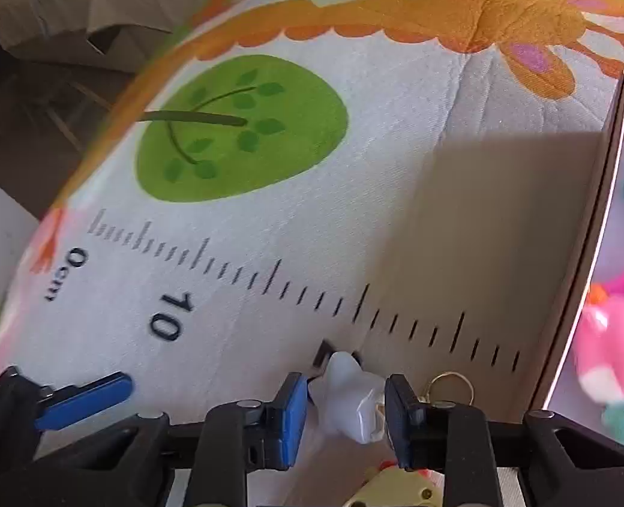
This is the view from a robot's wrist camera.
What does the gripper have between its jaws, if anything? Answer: A small, shiny white object
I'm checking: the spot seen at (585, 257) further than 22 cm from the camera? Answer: no
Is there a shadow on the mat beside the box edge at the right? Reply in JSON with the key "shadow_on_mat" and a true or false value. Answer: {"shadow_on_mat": true}
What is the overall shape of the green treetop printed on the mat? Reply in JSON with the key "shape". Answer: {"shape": "oval"}
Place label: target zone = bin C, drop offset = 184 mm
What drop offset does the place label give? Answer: The label gives a drop offset of 184 mm.
